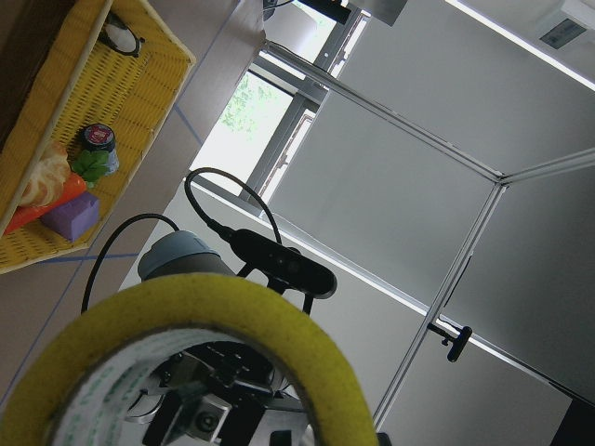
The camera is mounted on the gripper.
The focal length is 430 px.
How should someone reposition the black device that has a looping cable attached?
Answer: Gently, without pulling the cable
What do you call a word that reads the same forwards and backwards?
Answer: A palindrome
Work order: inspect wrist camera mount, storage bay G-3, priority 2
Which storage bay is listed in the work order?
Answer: G-3
Distance from camera: which is greater, the tape located at (232, 306) or the point at (41, 300)? Reply in plain English.
Answer: Farther: the point at (41, 300)
Nearer to camera: the point at (165, 330), or the point at (169, 186)? Reply in plain English.
Answer: The point at (165, 330) is closer to the camera.
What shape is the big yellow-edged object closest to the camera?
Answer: It is round like a ring, with a hollow center.
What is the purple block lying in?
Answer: A yellow woven basket
Need depth of the point at (448, 279) from the camera. No need to be exact. Reply in plain English.
Answer: I'd say 1.41 m.
